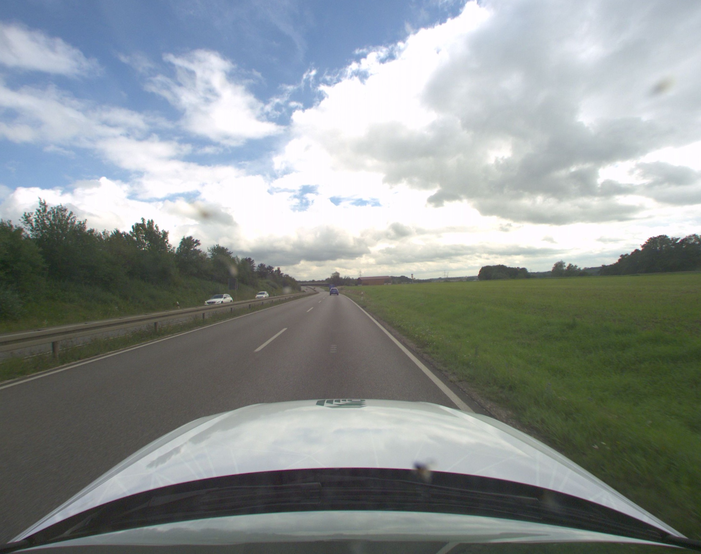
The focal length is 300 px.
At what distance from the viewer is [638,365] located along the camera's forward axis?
5666 millimetres

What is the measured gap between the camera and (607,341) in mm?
6903

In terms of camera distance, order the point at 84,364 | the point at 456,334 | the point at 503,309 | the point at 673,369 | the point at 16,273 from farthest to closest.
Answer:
the point at 16,273
the point at 503,309
the point at 456,334
the point at 84,364
the point at 673,369

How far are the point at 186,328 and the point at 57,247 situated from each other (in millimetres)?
23311

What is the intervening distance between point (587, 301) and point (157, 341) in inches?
703

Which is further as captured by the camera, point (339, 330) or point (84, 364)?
point (339, 330)

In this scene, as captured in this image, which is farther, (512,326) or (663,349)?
(512,326)

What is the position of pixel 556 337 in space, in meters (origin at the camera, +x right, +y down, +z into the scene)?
(5.38, 1.58, 8.14)

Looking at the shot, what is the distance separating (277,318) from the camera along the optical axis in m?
15.0

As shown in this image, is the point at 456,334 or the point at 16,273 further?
the point at 16,273

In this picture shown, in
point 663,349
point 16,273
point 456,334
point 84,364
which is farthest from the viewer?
point 16,273

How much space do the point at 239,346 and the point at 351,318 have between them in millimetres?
7056

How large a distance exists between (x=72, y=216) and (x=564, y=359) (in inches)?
1422

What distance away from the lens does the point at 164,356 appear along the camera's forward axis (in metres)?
6.92

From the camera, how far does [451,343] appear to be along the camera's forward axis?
7259 mm

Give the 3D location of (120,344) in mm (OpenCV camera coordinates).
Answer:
(-6771, 1941, 8425)

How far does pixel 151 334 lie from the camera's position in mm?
10037

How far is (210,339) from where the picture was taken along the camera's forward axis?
914cm

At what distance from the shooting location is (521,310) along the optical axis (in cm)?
1358

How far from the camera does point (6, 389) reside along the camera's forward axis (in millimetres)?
4587

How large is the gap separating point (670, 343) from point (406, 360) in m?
4.95

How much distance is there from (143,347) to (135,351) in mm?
306

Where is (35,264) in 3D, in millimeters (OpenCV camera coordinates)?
(-23017, -888, 20824)
